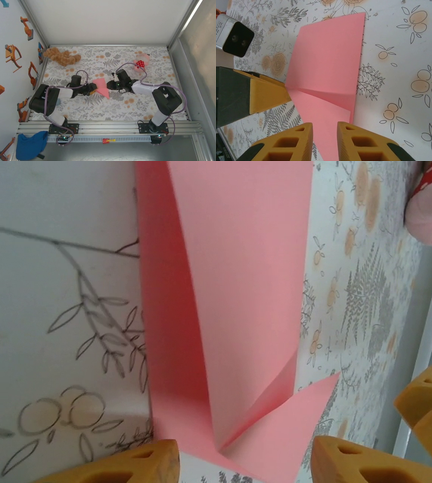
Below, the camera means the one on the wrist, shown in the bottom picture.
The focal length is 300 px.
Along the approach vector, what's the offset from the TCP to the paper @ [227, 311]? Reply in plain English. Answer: The approach depth from the fingertips to the paper @ [227, 311] is about 3.0 centimetres.
